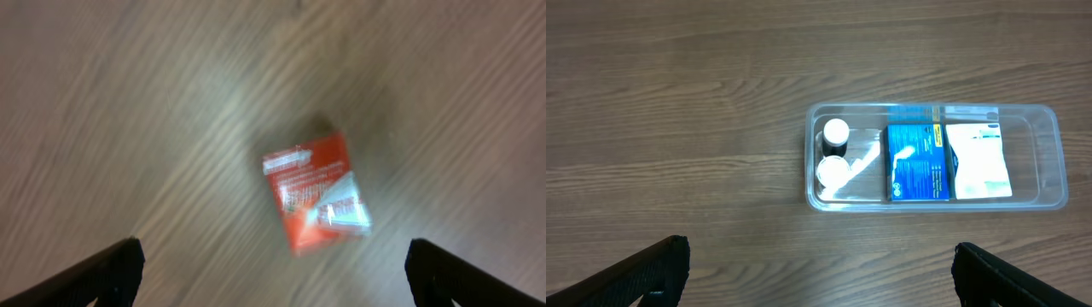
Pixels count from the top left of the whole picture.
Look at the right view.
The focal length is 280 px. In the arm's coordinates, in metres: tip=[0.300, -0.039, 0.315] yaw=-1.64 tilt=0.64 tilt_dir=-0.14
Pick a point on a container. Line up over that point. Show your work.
Container: pixel (1051, 120)
Where the gripper would land: (807, 216)
Gap right in the picture: about 0.306 m
Gap up in the picture: about 0.123 m
Picture right, in the arm's axes = (cos(yaw), sin(yaw)) = (cos(-1.64), sin(-1.64)) = (-0.069, -0.998)
Picture up, in the arm's axes = (-sin(yaw), cos(yaw)) = (0.998, -0.069)
Move = gap right * picture right + gap up * picture up = 0.306 * (-0.069, -0.998) + 0.123 * (0.998, -0.069) = (0.102, -0.314) m
Goal = tip + move = (0.300, -0.039) + (0.102, -0.314) = (0.402, -0.353) m
Distance to move = sqrt(0.102^2 + (-0.314)^2) = 0.330 m
Already lined up (within 0.02 m)? 0.330 >= 0.02, so no
